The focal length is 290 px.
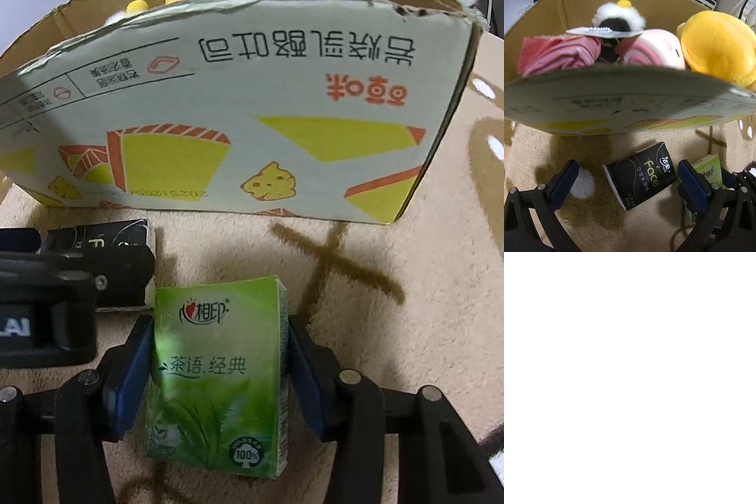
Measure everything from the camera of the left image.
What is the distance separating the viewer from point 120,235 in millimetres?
135

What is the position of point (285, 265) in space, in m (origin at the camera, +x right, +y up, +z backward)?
(0.016, -0.007, -0.138)

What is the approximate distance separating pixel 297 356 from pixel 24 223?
221mm

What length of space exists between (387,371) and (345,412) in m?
0.055

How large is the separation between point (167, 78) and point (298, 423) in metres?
0.135

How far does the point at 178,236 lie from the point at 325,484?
14.4 cm

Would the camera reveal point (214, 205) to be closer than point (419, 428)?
No

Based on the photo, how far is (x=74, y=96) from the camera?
0.077 m

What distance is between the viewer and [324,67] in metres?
0.063

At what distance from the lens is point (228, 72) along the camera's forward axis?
0.227 ft

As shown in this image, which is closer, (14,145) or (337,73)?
(337,73)

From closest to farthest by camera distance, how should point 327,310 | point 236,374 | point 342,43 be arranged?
point 342,43 < point 236,374 < point 327,310

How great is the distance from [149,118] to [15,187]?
0.217 meters

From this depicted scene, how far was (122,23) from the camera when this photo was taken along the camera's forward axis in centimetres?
5.2

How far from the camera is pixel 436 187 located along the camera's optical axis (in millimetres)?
140

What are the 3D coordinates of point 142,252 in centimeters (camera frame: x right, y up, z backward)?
(-5.2, 0.0, -13.1)

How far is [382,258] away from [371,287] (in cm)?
1.6

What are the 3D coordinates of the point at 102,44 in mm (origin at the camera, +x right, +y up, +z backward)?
(-40, 59, -57)

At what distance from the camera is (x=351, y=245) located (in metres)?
0.136

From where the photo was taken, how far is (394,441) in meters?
0.096

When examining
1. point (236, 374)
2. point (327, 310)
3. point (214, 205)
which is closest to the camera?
point (236, 374)

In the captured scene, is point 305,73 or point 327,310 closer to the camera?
point 305,73

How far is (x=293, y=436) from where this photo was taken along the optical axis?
10.3 centimetres
